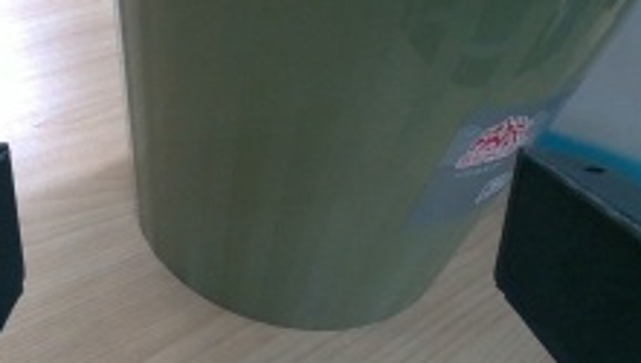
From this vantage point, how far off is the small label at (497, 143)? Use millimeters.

215

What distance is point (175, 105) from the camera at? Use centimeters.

21.0

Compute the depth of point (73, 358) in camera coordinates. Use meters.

0.238

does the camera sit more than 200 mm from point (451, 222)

Yes

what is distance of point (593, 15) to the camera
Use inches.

7.3

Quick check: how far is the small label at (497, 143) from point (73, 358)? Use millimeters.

177

